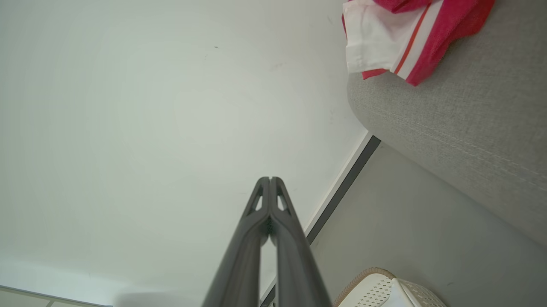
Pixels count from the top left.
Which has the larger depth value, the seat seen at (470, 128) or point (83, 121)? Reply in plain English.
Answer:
I think point (83, 121).
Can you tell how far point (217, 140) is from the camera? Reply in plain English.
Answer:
Roughly 26.0 inches from the viewpoint.
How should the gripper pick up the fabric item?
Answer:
Pinch a loose fold of it gently and lift it slowly so it doesn't snag.
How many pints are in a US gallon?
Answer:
8 pints
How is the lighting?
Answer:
Fairly even, soft indoor light
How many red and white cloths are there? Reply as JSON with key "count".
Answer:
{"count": 1}
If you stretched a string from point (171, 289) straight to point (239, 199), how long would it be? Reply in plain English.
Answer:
24.4 inches
